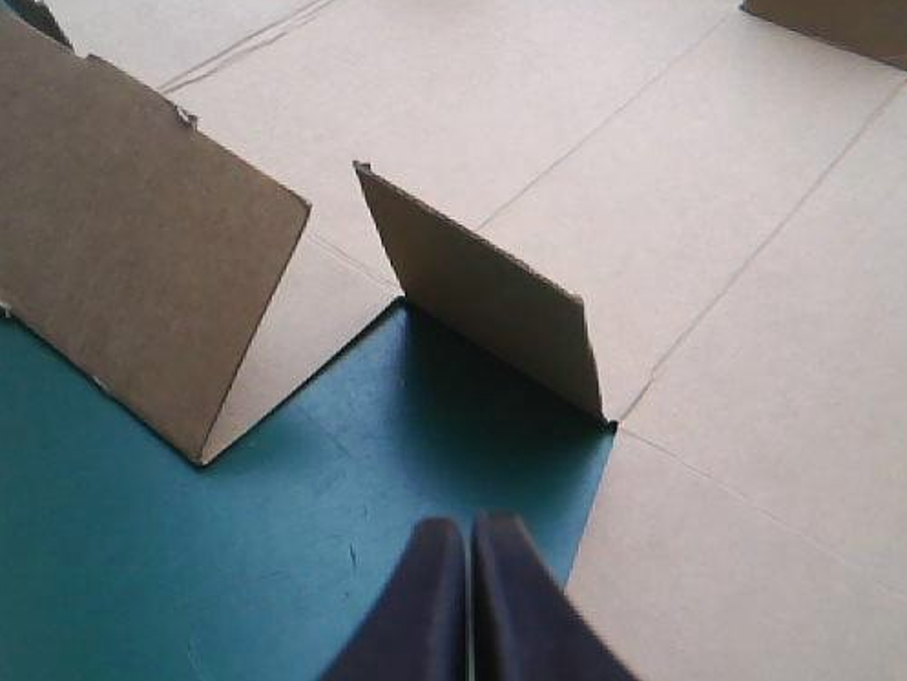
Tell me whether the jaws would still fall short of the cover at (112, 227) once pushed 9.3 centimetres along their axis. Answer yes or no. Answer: yes
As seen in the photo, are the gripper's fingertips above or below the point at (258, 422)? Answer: below
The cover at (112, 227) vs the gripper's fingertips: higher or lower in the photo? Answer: higher
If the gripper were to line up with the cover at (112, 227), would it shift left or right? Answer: left
